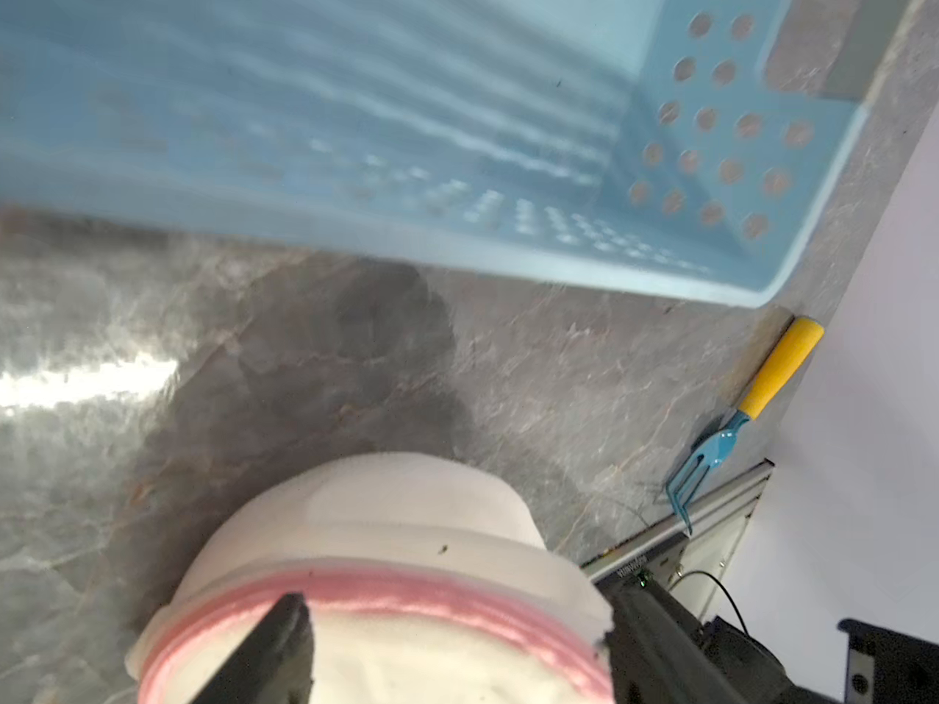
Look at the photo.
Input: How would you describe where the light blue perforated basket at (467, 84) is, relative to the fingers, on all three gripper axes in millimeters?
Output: Should be 4 millimeters right, 84 millimeters up and 117 millimeters forward.
